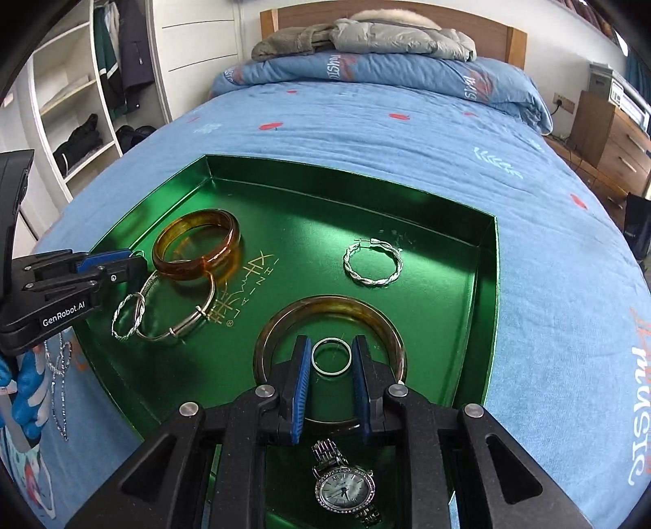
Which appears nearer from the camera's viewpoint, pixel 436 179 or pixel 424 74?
pixel 436 179

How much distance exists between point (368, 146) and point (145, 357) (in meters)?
0.337

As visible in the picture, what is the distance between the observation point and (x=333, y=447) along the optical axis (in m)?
0.088

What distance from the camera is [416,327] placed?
13.6cm

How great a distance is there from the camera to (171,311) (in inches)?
5.69

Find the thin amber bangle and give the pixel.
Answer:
(285, 322)

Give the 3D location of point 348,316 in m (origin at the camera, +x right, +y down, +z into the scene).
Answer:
(0.009, 0.021, 0.138)

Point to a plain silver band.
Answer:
(330, 357)

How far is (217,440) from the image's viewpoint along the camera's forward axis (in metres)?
0.060

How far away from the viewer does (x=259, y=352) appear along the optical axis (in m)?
0.117

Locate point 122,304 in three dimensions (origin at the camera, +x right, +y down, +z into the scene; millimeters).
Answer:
(-161, 21, 142)

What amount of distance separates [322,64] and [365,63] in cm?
17.6

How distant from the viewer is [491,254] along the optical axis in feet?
0.446

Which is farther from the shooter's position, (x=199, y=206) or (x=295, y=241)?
(x=199, y=206)

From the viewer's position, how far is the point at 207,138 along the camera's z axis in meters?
0.371

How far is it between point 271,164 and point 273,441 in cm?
21.5

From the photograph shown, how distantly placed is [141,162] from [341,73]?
2.627 feet

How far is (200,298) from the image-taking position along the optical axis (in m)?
0.151

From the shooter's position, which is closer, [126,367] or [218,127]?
[126,367]
